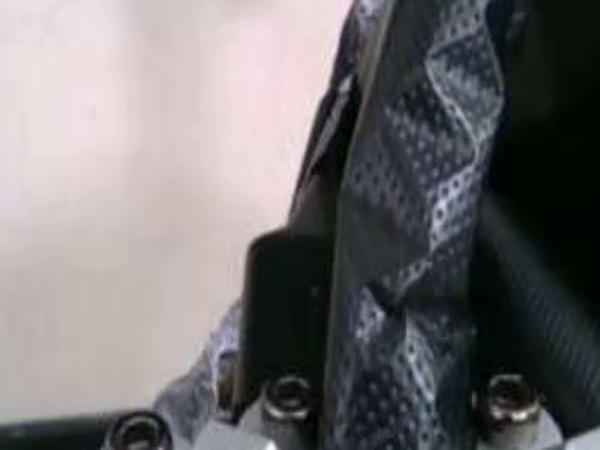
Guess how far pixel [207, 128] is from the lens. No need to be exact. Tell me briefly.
Relative to the camera, pixel [207, 128] sits at a depth of 46 cm.
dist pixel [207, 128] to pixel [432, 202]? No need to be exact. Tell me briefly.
The estimated distance from pixel [432, 202] to pixel [207, 128] is 36 cm.
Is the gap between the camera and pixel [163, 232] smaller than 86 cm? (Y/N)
Y
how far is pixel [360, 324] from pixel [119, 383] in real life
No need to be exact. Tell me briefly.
Measured in 3D, the distance from pixel [119, 383] to pixel [360, 324] is 44 cm.
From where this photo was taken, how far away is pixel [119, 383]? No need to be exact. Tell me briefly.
The camera sees pixel [119, 383] at a depth of 52 cm.
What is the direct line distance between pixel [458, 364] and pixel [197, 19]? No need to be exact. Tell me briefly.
The real-world distance between pixel [458, 364] and pixel [197, 19] is approximately 35 cm.
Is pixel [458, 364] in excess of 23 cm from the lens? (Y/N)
N
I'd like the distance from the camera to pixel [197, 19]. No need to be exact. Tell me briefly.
The z-distance from the camera to pixel [197, 19] is 42 cm.
